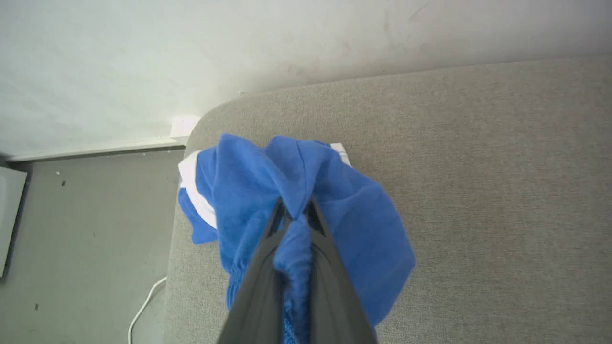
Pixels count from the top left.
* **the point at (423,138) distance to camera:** 256 mm
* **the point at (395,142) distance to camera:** 262 mm
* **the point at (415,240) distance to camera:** 224 mm
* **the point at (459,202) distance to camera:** 225 mm
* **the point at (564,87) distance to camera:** 240 mm
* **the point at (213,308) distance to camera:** 258 mm
